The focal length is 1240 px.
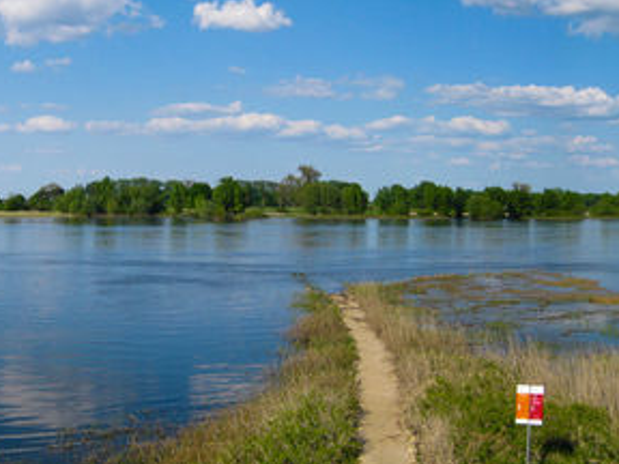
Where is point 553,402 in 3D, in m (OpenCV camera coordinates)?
(2.89, 2.01, 14.32)

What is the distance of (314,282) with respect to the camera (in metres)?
50.5

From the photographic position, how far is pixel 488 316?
34.6 metres

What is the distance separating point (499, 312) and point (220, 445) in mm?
22467

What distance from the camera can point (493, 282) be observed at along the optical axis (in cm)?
4929

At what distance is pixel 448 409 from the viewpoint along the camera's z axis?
1483 centimetres

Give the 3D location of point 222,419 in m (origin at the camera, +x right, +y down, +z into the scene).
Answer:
(-1.19, 2.70, 17.93)

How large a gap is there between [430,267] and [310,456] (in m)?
48.6

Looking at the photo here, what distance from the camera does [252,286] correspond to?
1898 inches

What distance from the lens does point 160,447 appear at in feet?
53.1

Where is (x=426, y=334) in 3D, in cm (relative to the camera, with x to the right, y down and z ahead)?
(250, 213, 2569)

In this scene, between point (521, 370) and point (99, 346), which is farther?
point (99, 346)

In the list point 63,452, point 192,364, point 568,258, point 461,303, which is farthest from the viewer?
point 568,258

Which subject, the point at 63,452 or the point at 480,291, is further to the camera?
the point at 480,291

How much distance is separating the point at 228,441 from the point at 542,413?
4.11 meters

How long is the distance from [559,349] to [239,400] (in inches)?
321

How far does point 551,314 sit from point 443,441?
22634 mm

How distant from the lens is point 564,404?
14816 mm

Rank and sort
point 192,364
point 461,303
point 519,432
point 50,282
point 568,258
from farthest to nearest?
point 568,258
point 50,282
point 461,303
point 192,364
point 519,432

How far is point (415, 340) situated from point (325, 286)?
23.2 metres

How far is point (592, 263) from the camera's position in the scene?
65.3 metres

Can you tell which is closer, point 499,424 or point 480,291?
point 499,424

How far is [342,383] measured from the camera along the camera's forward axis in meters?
19.8
